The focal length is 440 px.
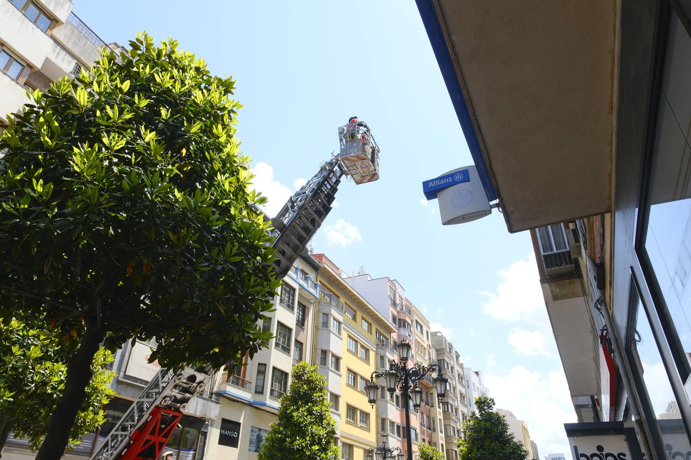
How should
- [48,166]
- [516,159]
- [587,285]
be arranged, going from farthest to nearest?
[587,285] > [48,166] > [516,159]

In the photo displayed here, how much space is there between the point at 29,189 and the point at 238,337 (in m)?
3.02

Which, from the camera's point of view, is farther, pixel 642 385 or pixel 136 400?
pixel 136 400

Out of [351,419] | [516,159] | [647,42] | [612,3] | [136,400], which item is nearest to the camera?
[647,42]

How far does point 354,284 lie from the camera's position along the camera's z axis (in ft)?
177

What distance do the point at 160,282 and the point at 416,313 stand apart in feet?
177

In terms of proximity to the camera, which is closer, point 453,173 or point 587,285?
point 453,173

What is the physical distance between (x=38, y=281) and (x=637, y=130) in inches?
261

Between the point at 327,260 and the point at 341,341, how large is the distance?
6.79 meters

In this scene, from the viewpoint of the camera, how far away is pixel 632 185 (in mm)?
3463

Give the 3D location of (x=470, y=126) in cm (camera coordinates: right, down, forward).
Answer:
(123, -102, 434)

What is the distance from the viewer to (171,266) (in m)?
5.38

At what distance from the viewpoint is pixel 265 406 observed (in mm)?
24562

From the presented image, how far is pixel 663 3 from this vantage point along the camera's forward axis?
2082 mm

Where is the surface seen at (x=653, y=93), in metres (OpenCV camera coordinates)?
(1.76, -0.79, 2.52)

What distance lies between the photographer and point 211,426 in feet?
70.7

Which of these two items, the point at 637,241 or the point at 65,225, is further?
the point at 65,225

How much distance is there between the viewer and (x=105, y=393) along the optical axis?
11.8 meters

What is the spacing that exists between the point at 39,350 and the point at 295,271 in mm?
20234

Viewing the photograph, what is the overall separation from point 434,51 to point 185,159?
14.9ft

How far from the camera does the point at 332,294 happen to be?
35.8m

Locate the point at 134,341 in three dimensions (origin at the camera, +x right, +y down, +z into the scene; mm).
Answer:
(-3086, 1628, 6441)

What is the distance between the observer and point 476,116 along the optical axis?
4184 mm
